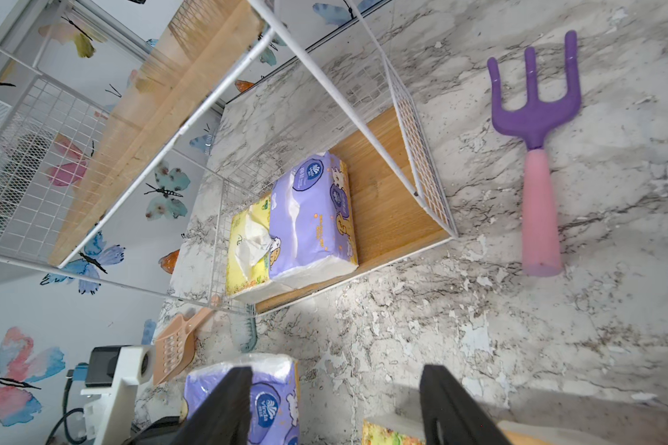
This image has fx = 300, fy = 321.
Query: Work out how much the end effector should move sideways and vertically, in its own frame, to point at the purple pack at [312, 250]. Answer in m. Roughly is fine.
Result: Left by 0.02 m; down by 0.08 m
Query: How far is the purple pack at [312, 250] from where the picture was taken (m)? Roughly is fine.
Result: About 0.31 m
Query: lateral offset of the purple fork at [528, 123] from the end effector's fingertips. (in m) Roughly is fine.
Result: Right by 0.19 m
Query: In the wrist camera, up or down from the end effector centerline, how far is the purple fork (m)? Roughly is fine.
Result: Up by 0.04 m
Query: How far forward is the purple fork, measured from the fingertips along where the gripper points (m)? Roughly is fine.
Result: About 0.23 m
